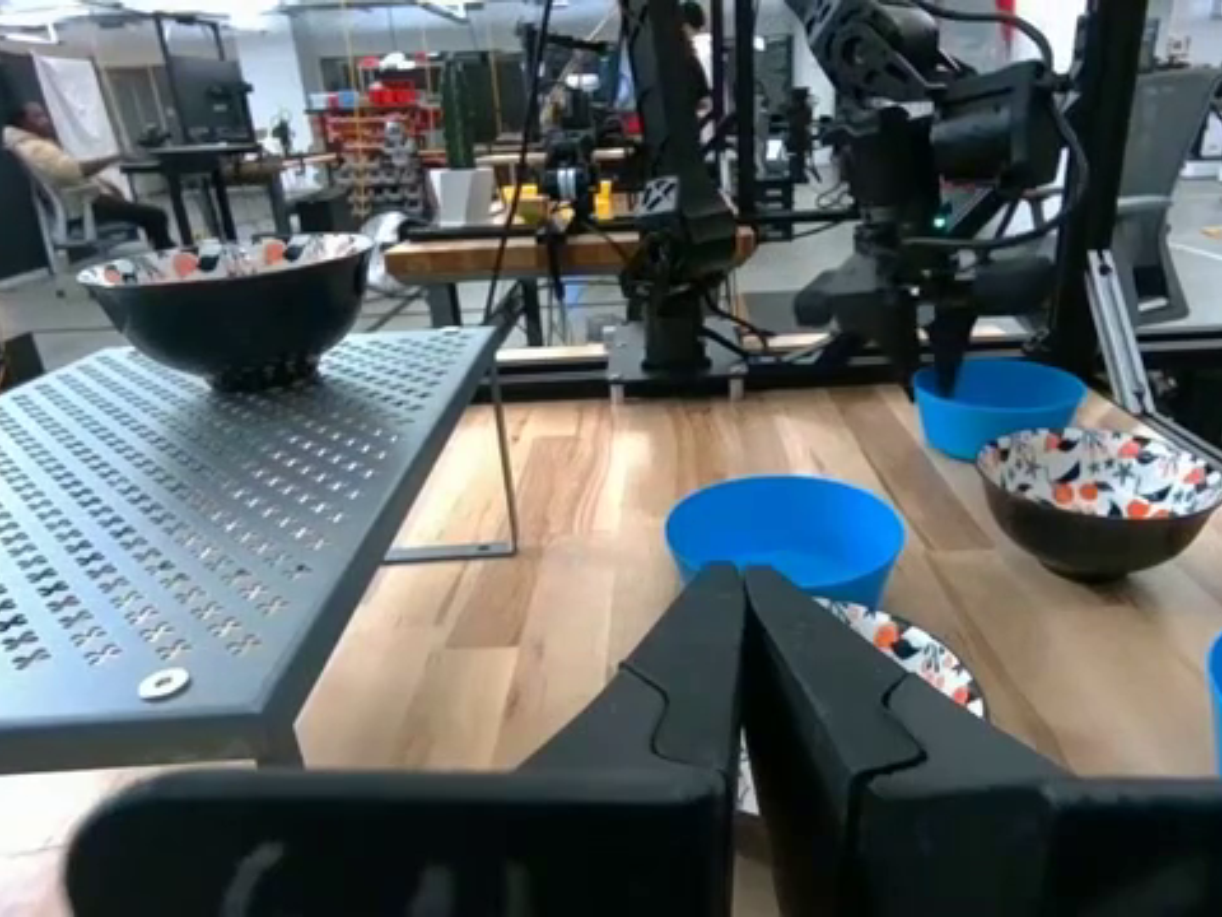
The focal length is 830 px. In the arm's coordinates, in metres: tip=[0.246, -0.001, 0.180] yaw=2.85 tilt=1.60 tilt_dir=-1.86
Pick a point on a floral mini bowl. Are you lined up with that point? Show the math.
Floral mini bowl: at (1123, 526)
Spot straight below the gripper: (759, 877)
Error right in the picture ~ 0.194 m
Error up in the picture ~ 0.264 m
Picture right, in the arm's axes = (cos(yaw), sin(yaw)) = (cos(2.85), sin(2.85)) = (-0.958, 0.287)
Picture up, in the arm's axes = (-sin(yaw), cos(yaw)) = (-0.287, -0.958)
Move = error right * picture right + error up * picture up = 0.194 * (-0.958, 0.287) + 0.264 * (-0.287, -0.958) = (-0.262, -0.197) m
Target = tip + move = (0.246, -0.001) + (-0.262, -0.197) = (-0.016, -0.198) m
Distance to move = sqrt((-0.262)**2 + (-0.197)**2) = 0.328 m
Lined up (within 0.02 m)? 0.328 >= 0.02, so no
